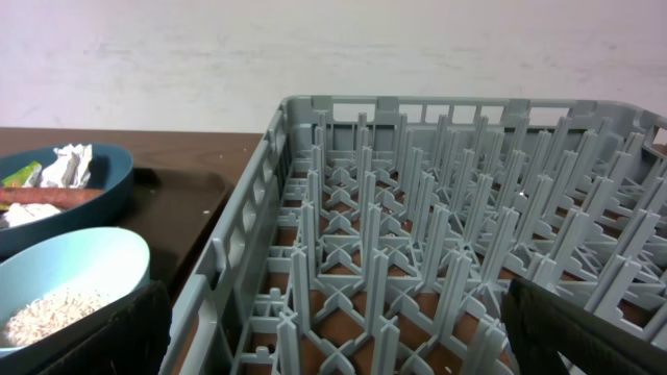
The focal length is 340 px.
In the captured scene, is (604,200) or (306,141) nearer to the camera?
(604,200)

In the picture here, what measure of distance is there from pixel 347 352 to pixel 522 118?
0.408 m

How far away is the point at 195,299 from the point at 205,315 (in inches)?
0.77

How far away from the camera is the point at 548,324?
75 millimetres

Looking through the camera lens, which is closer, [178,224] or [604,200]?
[604,200]

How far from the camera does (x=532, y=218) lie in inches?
12.81

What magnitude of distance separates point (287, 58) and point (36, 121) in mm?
507

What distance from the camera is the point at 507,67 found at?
53.7cm

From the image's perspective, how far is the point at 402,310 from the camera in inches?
11.11

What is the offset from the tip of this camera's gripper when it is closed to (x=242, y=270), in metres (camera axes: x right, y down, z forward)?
(-0.068, 0.030, 0.166)

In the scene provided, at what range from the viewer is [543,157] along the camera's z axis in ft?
1.443

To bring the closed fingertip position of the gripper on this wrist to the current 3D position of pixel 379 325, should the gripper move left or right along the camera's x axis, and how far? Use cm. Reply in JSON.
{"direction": "right", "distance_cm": 3.7}

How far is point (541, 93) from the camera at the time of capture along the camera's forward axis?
553 millimetres

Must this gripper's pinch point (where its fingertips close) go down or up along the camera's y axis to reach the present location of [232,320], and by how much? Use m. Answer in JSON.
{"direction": "down", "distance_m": 0.065}

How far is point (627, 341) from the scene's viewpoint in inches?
2.35

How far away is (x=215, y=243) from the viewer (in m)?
0.220

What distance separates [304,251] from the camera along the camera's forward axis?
8.98 inches

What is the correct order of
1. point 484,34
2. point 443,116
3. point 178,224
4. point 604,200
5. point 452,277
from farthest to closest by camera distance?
point 484,34 → point 443,116 → point 178,224 → point 604,200 → point 452,277

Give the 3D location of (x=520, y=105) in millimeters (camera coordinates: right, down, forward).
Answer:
(267, -113, 471)

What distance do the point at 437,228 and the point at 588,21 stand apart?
464 millimetres

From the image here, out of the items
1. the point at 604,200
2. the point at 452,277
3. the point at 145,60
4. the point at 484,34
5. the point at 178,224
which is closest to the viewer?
the point at 452,277

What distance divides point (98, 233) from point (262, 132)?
35.8 centimetres

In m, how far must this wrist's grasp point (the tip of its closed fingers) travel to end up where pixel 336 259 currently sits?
0.234

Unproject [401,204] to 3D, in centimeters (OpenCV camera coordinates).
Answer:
(8.5, 2.2, 40.1)

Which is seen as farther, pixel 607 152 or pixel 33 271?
pixel 607 152

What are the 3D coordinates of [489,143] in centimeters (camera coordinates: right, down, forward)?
(22.9, -6.2, 48.5)

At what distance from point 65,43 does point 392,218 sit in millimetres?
612
